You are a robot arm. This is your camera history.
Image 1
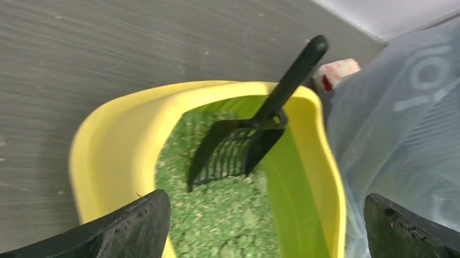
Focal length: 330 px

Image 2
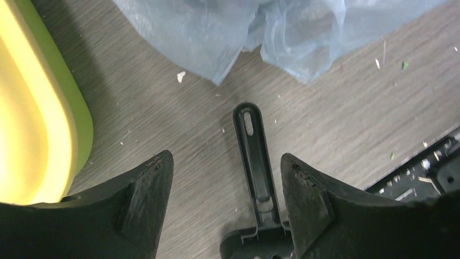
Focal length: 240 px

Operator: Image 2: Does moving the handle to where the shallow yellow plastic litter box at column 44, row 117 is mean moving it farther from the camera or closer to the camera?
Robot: closer
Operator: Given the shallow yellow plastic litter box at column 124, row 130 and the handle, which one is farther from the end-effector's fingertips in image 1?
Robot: handle
